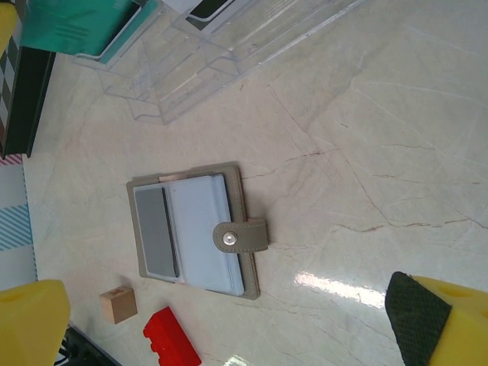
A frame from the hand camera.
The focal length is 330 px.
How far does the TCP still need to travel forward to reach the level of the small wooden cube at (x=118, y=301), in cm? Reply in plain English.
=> The along-axis distance from the fingertips to the small wooden cube at (x=118, y=301) works out to 19.9 cm.
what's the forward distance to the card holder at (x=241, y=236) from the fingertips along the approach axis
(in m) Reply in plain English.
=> Projected onto the approach axis, the distance from the fingertips to the card holder at (x=241, y=236) comes to 0.116 m.
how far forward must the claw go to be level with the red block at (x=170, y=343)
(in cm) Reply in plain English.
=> Projected onto the approach axis, the distance from the fingertips to the red block at (x=170, y=343) comes to 14.0 cm.
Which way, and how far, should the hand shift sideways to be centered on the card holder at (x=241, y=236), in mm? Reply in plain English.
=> To line the gripper up with the card holder at (x=241, y=236), it needs to move 10 mm to the right.
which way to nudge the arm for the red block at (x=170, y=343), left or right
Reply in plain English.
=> The red block at (x=170, y=343) lies to the gripper's left.
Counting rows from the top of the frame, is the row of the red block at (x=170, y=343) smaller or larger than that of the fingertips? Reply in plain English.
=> The row number is larger for the red block at (x=170, y=343).
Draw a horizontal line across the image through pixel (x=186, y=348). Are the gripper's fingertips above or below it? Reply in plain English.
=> The gripper's fingertips appear above pixel (x=186, y=348) in the image.
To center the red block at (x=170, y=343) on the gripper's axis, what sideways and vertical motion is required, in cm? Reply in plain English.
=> The alignment correction needed for the red block at (x=170, y=343) in the end effector's frame is 5.4 cm to the left and 21.4 cm down.
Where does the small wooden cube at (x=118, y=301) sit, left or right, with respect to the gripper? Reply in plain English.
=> To grasp the small wooden cube at (x=118, y=301), the jaws have to slide left.
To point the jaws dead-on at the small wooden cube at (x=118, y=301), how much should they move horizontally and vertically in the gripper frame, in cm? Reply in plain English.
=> The sideways and vertical offset from the gripper's axis to the small wooden cube at (x=118, y=301) is 12.4 cm to the left and 22.4 cm down.
